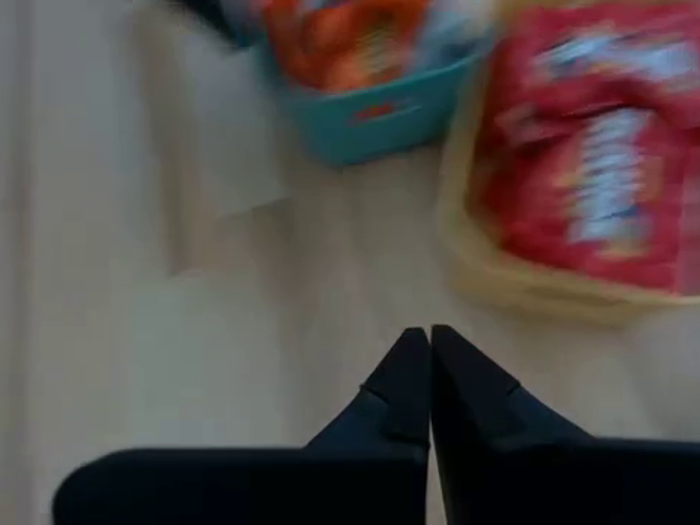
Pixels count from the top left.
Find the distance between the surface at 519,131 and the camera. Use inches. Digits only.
7.6
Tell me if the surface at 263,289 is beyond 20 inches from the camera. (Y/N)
N.
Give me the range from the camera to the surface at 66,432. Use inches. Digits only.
8.3
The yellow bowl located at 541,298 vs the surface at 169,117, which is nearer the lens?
yellow bowl located at 541,298
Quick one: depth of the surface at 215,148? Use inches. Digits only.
10.7
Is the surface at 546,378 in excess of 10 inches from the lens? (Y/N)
N.
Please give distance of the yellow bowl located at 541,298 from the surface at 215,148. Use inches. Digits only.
7.5
